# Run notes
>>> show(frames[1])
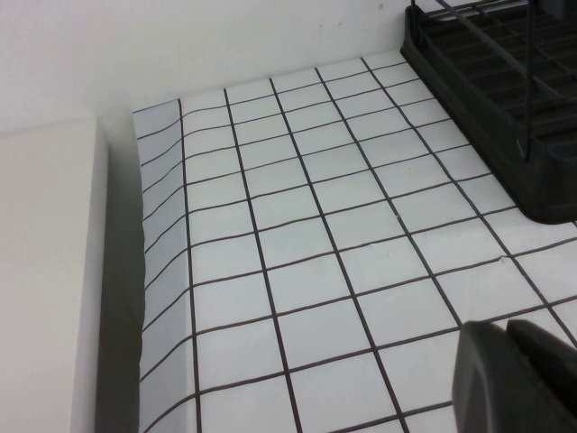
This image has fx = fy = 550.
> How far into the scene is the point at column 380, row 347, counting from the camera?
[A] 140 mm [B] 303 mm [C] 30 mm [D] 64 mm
B
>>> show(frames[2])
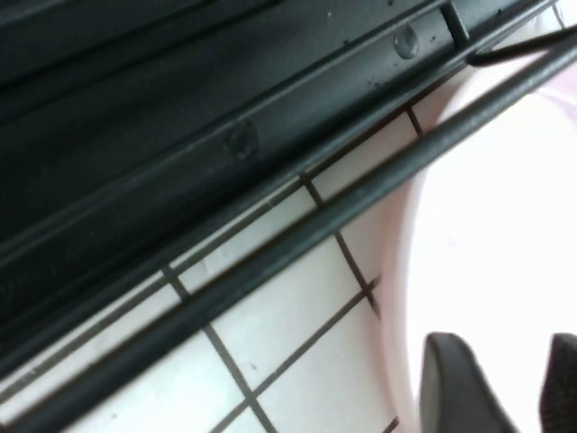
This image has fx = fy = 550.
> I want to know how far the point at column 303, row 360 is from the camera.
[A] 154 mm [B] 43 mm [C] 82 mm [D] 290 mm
A
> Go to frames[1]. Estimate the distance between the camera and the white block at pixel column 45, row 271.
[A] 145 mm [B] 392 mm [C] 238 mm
B
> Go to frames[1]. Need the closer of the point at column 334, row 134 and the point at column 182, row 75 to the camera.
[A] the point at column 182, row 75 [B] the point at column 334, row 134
B
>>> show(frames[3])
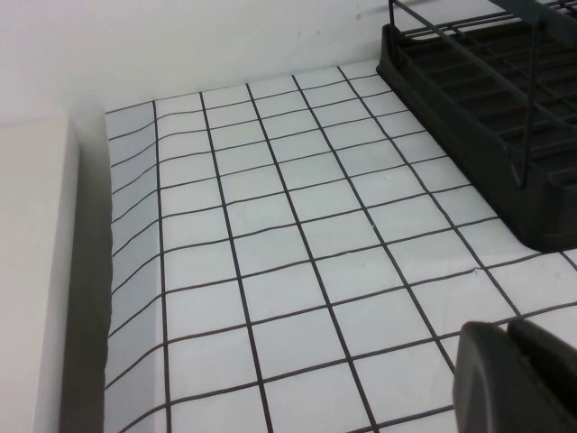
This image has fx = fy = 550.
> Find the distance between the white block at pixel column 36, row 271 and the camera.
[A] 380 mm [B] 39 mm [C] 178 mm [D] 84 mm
A
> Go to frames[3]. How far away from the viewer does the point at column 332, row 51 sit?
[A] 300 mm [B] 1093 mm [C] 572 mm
C
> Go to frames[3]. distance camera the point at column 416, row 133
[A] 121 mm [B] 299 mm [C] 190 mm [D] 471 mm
D
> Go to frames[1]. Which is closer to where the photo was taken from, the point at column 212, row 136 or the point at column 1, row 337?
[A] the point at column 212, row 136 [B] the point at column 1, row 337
B
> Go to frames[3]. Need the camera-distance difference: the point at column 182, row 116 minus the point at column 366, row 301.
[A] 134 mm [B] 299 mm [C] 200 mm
C
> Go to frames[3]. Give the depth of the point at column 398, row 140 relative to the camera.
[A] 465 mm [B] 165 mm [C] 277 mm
A
